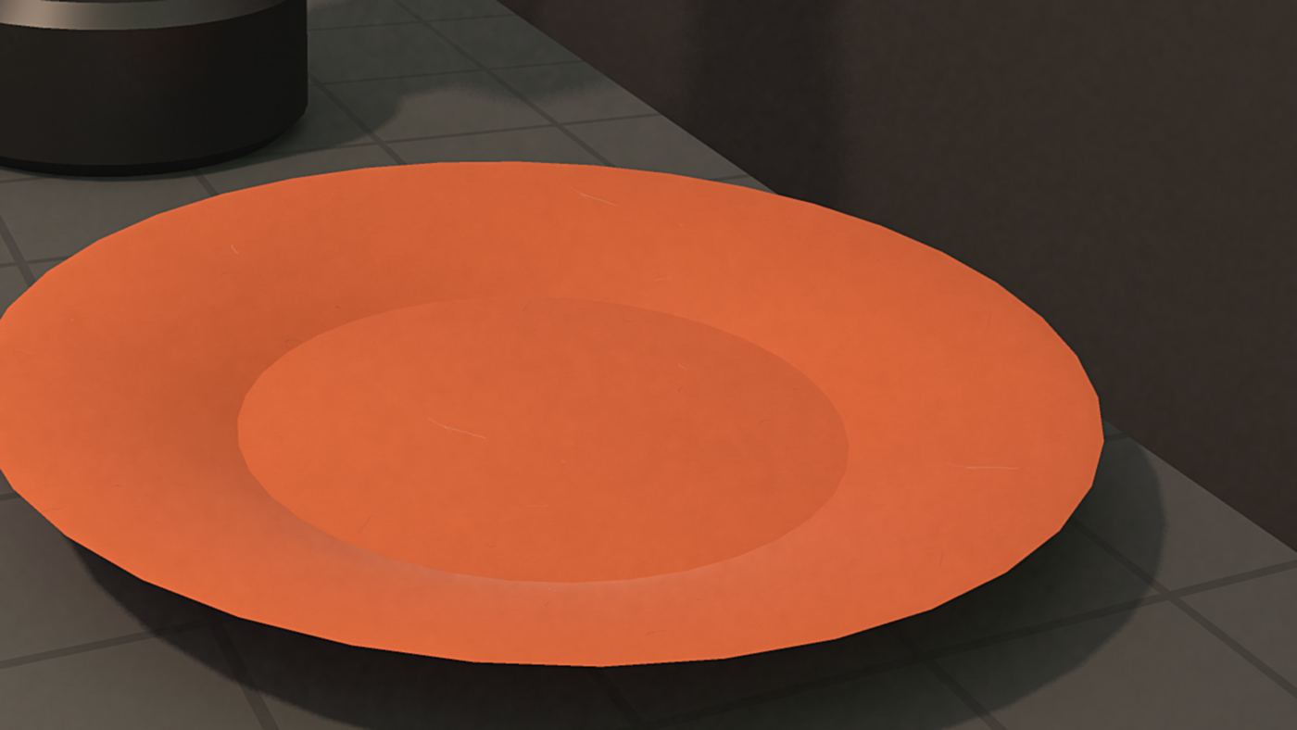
Input: What is the depth value of the plate located at [541, 413] in cm?
Output: 30.2 centimetres
Input: whats closer to the camera pixel [610, 154] or pixel [906, 229]
Output: pixel [610, 154]
Input: How far is pixel [196, 295] from where the picture was taken in cm?
Output: 31.6 centimetres
Input: Which lies at a shorter distance from the camera: pixel [975, 576] or pixel [584, 280]?
Output: pixel [975, 576]
Input: What's the z-distance of pixel [692, 166] from the camera in cm?
Output: 41.7 centimetres
Input: What's the spatial distance between the plate located at [541, 413] and pixel [584, 280] in cm?
Output: 4.8 centimetres
